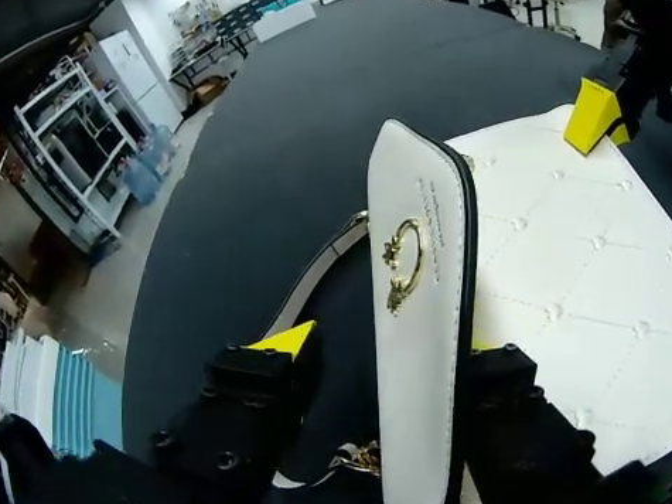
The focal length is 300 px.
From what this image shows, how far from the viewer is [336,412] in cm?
16.0

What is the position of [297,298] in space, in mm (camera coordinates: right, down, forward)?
(-28, 33, 213)

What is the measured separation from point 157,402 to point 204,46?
5.749 m

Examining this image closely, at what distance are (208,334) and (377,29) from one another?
0.755 metres

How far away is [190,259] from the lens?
31.2 cm

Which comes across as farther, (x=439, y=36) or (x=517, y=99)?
(x=439, y=36)

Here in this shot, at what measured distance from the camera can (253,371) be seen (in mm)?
82

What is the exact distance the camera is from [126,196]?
120.95 inches

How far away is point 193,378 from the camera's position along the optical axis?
0.216 m

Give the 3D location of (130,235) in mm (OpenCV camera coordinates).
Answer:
(-2160, -106, 2603)

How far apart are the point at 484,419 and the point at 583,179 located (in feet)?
0.436

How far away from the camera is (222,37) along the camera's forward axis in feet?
12.924

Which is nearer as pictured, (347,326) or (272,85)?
(347,326)

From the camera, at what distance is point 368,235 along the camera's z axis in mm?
225

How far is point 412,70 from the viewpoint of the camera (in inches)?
14.48

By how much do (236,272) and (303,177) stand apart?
12.0 centimetres

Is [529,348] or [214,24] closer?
[529,348]
